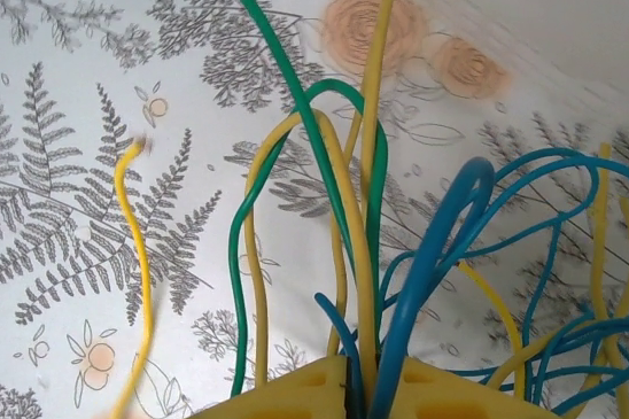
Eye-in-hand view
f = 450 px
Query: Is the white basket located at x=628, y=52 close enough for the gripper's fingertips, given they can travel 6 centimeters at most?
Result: No
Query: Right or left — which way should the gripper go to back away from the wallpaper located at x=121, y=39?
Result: Right
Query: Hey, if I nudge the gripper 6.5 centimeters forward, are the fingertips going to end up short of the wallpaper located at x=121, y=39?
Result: Yes
